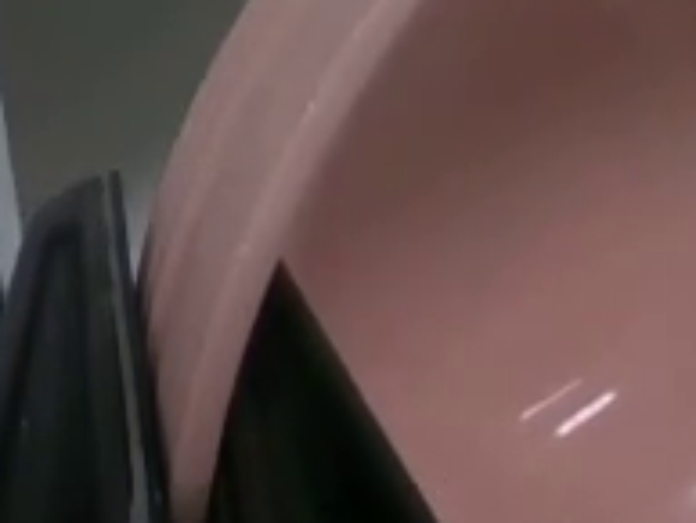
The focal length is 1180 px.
Is the point at (250, 243) nearer to the point the photo was taken from than the point at (654, 113)? Answer yes or no. yes
I want the one farther from the camera, the point at (448, 30) or the point at (117, 362). the point at (448, 30)
Does the point at (70, 319) appear closer to the camera than the point at (420, 362) in this picture? Answer yes or no. yes
What's the distance from my viewpoint to the point at (557, 268)? A rough figure will do. Spell it out. six inches
